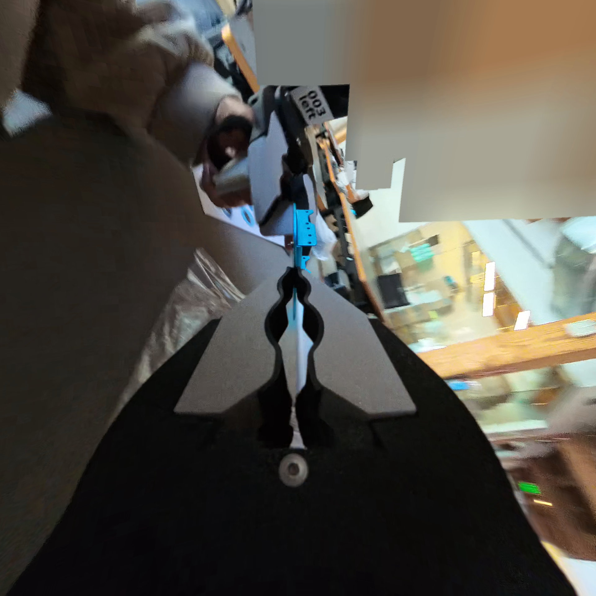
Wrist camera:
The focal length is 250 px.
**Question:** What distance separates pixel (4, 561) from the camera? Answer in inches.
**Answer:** Approx. 4.9 inches.

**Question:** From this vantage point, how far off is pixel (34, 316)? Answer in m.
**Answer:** Approx. 0.163 meters.

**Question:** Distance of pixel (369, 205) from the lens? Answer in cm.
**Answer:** Approx. 407.6 centimeters.

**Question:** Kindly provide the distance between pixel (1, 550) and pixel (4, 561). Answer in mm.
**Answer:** Approx. 6 millimeters.

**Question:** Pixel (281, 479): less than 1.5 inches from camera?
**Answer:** No.

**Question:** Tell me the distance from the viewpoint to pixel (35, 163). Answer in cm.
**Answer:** Approx. 19.4 centimeters.

